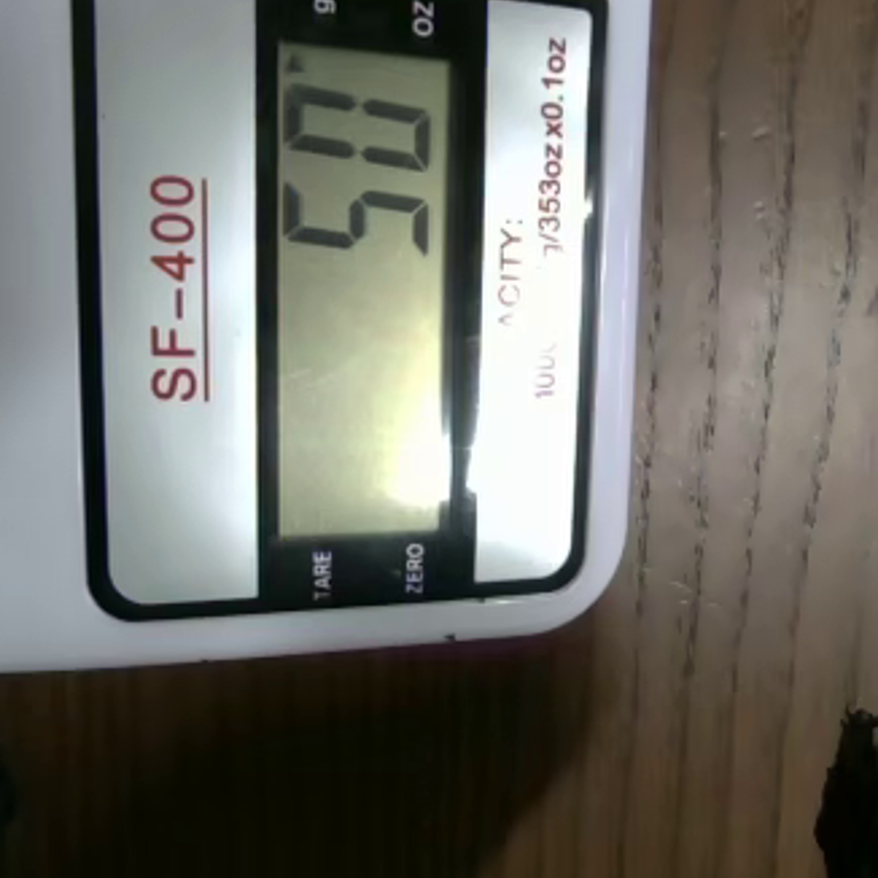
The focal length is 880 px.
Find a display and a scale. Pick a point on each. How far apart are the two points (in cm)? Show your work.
Display: pixel (362, 100), depth ≈ 9.2 cm
Scale: pixel (165, 389), depth ≈ 9.0 cm
Offset in the image plane ≈ 3.6 cm
Depth offset = 9.2 - 9.0 = 0.2 cm
Distance = sqrt(offset in the image plane^2 + depth offset^2) = sqrt(3.6^2 + 0.2^2) = 3.6 cm
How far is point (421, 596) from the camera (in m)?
0.100
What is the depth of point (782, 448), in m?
0.126
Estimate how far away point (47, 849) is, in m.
0.116
